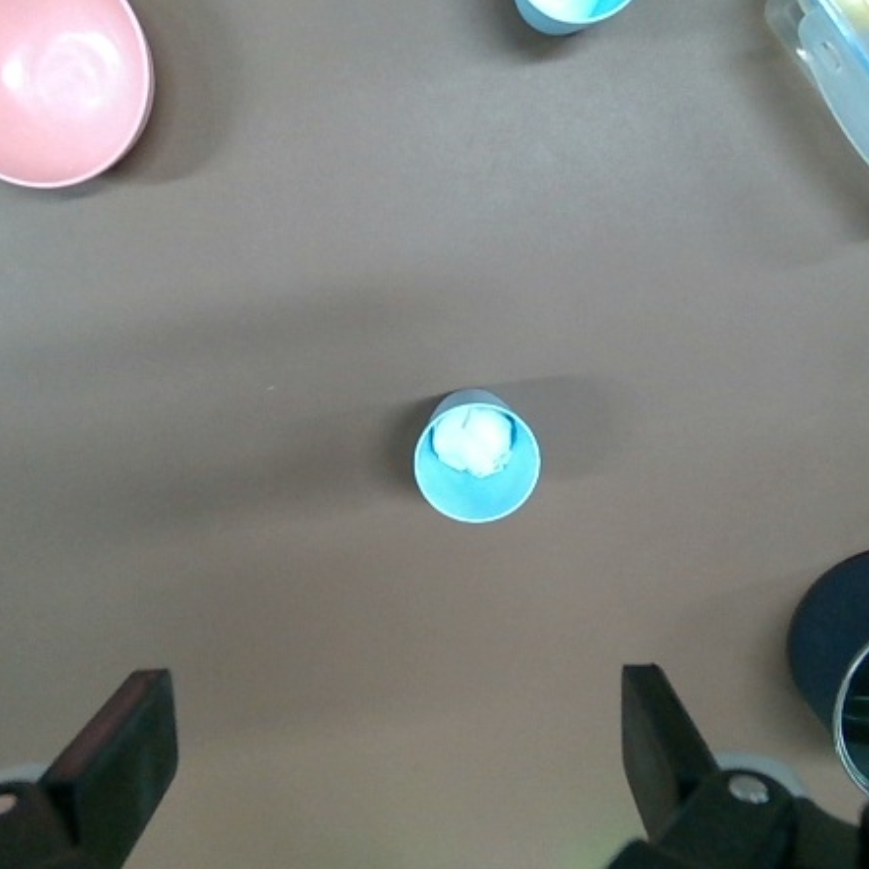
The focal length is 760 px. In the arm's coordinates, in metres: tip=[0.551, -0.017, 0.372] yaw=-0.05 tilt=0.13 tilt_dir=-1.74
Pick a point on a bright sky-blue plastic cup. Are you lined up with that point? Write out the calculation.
Bright sky-blue plastic cup: pixel (466, 496)
Spot straight below the gripper: (437, 354)
Offset right in the image ≈ 0.019 m
Offset up in the image ≈ -0.088 m
Image right, in the arm's axes = (cos(yaw), sin(yaw)) = (cos(-0.05), sin(-0.05)) = (0.999, -0.050)
Image up, in the arm's axes = (-sin(yaw), cos(yaw)) = (0.050, 0.999)
Move = offset right · image right + offset up · image up = 0.019 · (0.999, -0.050) + (-0.088) · (0.050, 0.999) = (0.015, -0.089) m
Goal = tip + move = (0.551, -0.017) + (0.015, -0.089) = (0.566, -0.106) m
Distance to move = √(0.015² + (-0.089)²) = 0.090 m
Lined up (within 0.02 m)? 0.090 ≥ 0.02, so no
